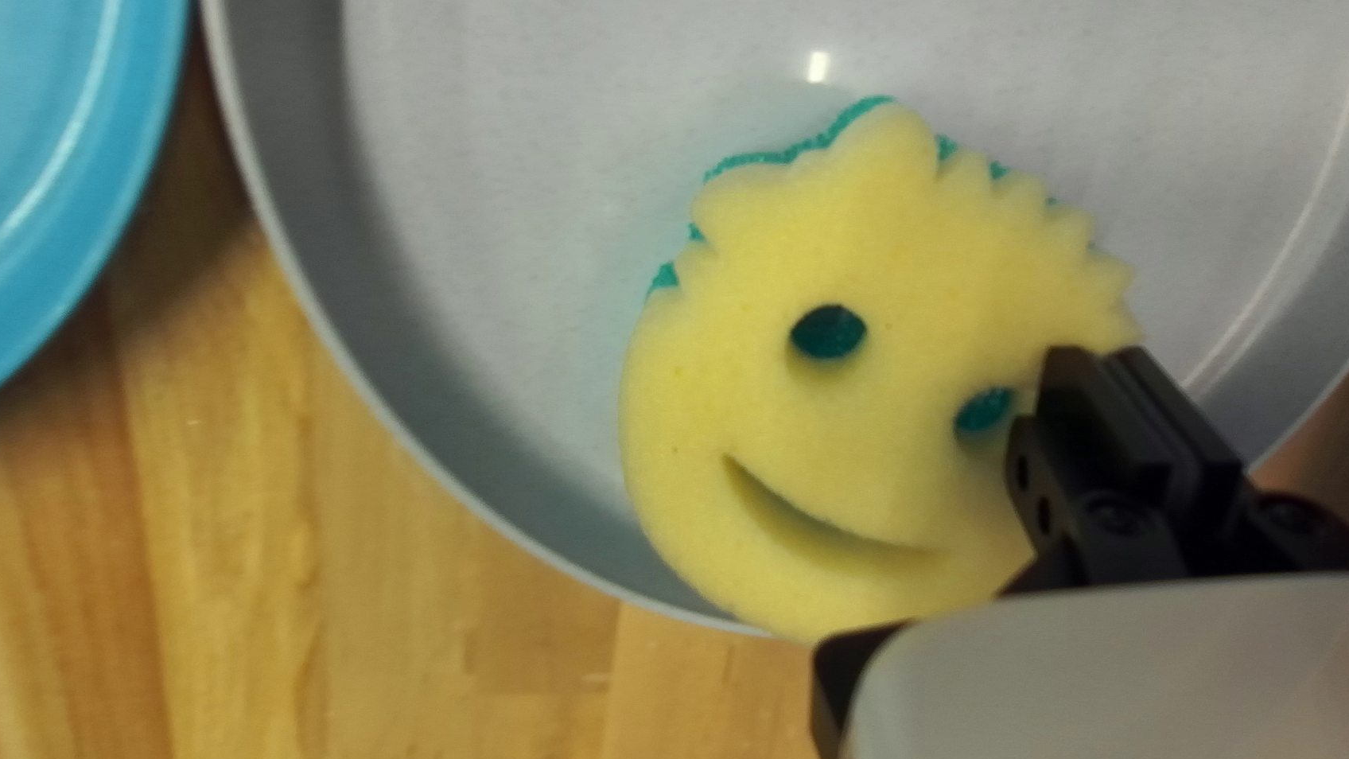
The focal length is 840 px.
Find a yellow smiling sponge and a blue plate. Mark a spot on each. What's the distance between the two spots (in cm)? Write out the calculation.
Yellow smiling sponge: at (879, 282), depth ≈ 14.6 cm
Blue plate: at (88, 52), depth ≈ 14.1 cm
Offset across the image ≈ 13.8 cm
Depth offset = 14.6 - 14.1 = 0.5 cm
Total distance = √(offset across the image² + depth offset²) = √(13.8² + 0.5²) = 13.8 cm
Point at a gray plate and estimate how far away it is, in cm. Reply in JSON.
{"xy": [481, 138], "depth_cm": 16.1}
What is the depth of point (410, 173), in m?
0.160
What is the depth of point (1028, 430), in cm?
14.0
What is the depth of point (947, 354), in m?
0.151
